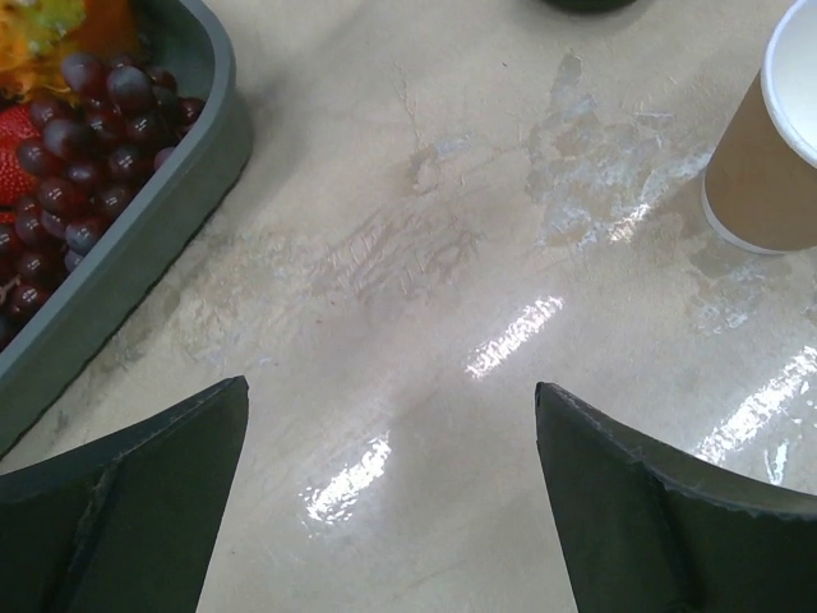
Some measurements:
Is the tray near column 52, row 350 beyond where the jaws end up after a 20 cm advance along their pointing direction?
Nope.
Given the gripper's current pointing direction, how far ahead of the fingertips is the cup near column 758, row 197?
8.4 cm.
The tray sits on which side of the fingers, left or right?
Left.
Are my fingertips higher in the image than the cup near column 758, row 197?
Nope.
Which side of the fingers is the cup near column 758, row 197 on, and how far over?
Right 14.6 cm.
